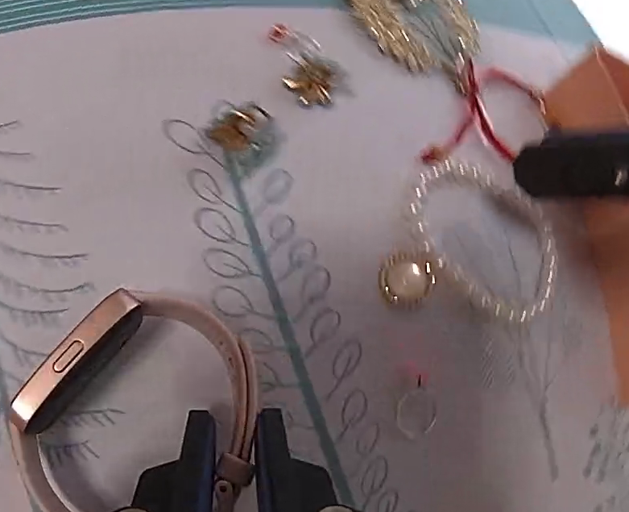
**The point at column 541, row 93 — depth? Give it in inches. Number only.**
10.0

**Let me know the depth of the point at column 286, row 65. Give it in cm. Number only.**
18.5

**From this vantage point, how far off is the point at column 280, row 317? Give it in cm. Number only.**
14.9

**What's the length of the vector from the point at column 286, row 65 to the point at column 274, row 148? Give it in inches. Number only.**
1.6

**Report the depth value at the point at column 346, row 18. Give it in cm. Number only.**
21.0

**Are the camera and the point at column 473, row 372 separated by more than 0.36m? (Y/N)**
N

